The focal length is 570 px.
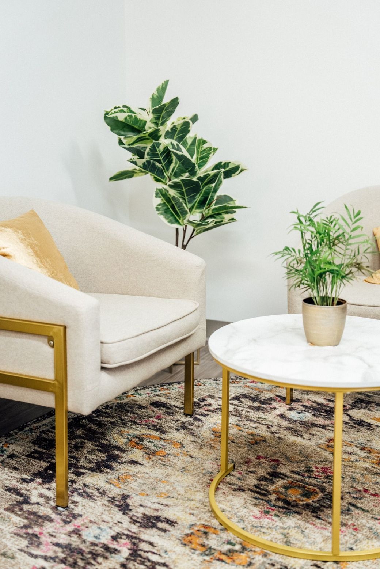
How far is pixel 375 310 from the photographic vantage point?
93.0 inches

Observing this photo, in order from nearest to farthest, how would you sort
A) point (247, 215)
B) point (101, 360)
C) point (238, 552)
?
point (238, 552)
point (101, 360)
point (247, 215)

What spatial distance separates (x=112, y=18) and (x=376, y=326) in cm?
277

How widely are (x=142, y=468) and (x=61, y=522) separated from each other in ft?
1.22

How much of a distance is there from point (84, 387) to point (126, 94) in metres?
2.74

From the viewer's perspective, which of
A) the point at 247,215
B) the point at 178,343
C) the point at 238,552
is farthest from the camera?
the point at 247,215

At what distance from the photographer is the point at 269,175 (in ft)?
11.7

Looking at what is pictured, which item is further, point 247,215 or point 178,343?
point 247,215

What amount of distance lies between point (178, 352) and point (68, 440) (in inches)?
19.7

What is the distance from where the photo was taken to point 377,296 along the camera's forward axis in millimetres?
2428

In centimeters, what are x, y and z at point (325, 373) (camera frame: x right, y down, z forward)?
(34, 22, 143)

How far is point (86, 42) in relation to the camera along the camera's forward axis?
3.36 m

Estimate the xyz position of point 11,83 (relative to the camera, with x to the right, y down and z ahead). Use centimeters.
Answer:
(-86, -97, 276)

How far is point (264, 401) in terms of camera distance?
2.52 meters

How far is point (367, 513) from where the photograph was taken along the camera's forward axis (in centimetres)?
163

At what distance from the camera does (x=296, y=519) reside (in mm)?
1598

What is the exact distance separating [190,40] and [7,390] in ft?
8.93

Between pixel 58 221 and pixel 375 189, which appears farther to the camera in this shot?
pixel 375 189

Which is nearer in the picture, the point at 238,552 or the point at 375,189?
the point at 238,552

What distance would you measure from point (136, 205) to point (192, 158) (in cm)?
113

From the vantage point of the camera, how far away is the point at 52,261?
2.06m

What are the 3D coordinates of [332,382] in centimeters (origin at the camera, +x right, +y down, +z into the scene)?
(34, 23, 136)

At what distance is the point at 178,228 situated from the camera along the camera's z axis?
3.89 m
